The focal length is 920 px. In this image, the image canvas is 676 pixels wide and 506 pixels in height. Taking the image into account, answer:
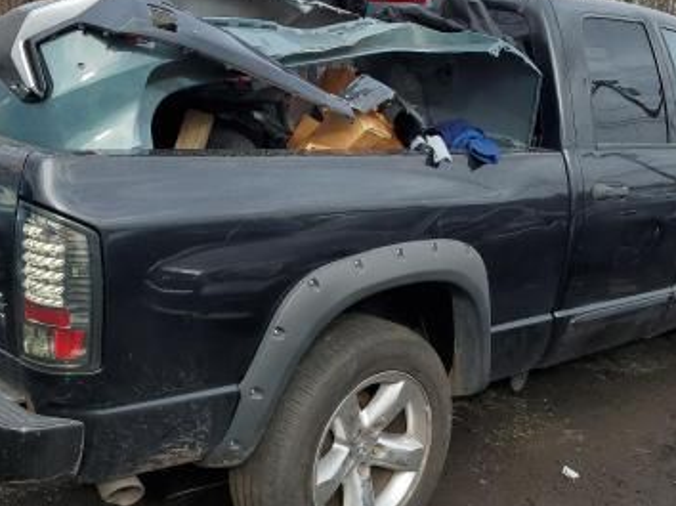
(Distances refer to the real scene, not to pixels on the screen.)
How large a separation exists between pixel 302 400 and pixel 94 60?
1.15 m

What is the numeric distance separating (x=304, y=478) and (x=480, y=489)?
1.23m

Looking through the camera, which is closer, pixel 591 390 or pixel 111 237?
pixel 111 237

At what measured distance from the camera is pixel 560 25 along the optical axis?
12.1 feet

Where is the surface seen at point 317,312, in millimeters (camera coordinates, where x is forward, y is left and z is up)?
(2650, 58, -171)

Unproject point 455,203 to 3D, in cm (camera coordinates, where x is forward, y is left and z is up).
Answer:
(310, -40, 17)

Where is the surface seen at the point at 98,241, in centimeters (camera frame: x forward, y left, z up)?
(220, 58, 3)

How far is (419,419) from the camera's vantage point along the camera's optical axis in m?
3.16

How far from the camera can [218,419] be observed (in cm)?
254

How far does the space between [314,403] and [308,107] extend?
112cm

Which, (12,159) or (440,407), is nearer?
(12,159)

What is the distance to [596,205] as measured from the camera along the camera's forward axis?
11.9ft

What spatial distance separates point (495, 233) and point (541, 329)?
55 cm

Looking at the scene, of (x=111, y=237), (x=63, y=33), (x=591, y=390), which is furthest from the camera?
(x=591, y=390)

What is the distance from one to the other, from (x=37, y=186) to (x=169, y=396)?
646mm

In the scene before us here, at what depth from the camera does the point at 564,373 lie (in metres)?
5.17

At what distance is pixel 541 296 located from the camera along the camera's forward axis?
139 inches

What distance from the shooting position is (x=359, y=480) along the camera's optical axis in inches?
118

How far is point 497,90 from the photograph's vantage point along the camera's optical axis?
3.72m

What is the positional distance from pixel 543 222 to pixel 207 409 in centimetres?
155

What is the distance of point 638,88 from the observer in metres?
4.03

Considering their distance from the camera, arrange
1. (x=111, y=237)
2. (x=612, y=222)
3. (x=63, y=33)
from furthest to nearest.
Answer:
1. (x=612, y=222)
2. (x=63, y=33)
3. (x=111, y=237)

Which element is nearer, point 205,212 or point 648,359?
point 205,212
